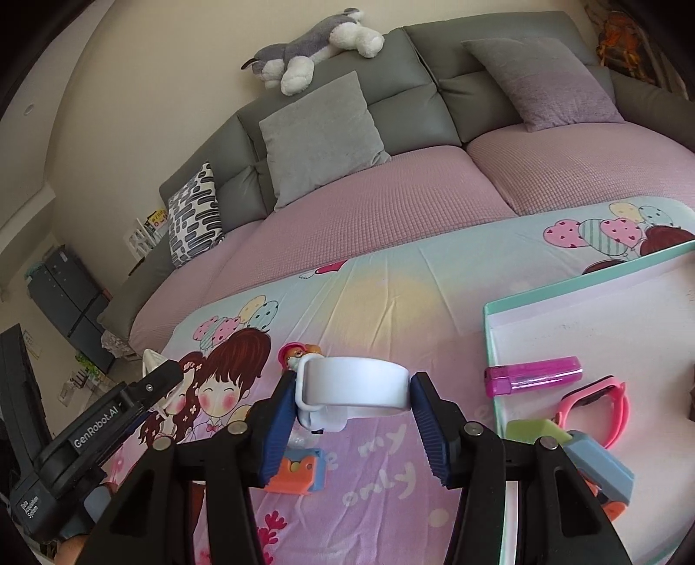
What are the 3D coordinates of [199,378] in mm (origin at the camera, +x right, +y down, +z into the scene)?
(-236, 110, 353)

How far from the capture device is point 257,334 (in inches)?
14.25

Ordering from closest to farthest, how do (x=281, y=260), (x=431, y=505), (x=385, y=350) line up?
(x=431, y=505) → (x=385, y=350) → (x=281, y=260)

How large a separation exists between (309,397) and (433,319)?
0.180 meters

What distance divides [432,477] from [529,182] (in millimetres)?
466

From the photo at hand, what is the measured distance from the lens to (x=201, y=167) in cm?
92.9

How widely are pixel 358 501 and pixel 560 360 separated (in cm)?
17.8

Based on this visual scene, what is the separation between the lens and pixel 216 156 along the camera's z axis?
0.966 m

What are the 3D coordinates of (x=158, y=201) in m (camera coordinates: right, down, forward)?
(-1.341, -0.730, 1.384)

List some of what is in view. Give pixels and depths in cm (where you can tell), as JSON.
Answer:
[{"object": "teal-rimmed tray", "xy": [488, 330], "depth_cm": 17.7}, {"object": "white silicone watch band", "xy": [352, 386]}]

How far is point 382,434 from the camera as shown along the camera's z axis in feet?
0.643

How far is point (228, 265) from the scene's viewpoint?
70.0 centimetres

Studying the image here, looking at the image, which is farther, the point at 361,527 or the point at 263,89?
the point at 263,89

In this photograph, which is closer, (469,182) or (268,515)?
(268,515)

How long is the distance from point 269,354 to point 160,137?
1718mm

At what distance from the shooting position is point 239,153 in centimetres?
97.3

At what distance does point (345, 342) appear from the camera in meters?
0.280

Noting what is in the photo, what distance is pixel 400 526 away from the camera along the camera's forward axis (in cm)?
13.7
